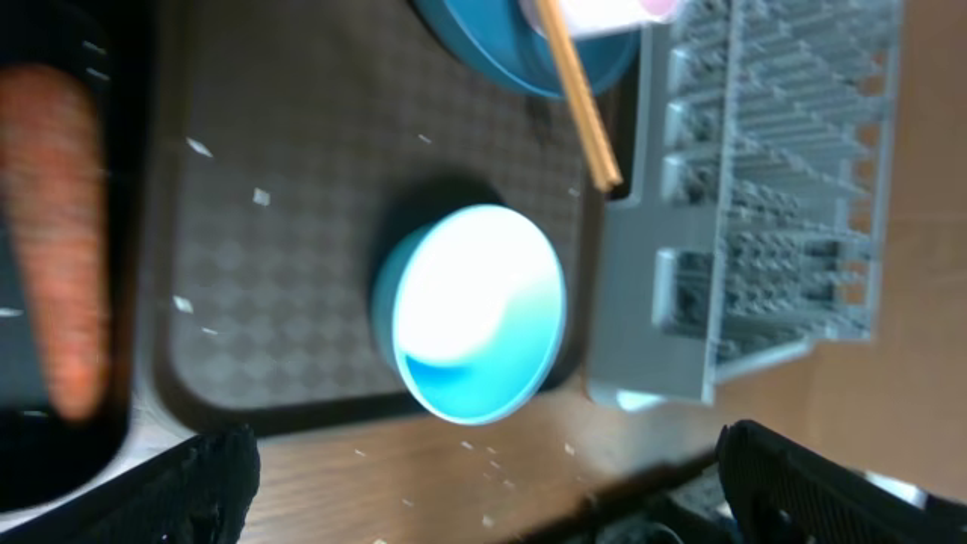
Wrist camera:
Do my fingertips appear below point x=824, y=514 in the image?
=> No.
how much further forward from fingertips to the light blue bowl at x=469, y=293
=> 20.8 cm.
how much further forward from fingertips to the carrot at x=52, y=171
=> 9.2 cm.
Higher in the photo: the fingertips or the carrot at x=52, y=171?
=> The carrot at x=52, y=171.
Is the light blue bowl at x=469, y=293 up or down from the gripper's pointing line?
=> Down.
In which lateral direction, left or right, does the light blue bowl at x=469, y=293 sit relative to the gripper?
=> Left.
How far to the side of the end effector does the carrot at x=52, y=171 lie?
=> 14.7 cm left.
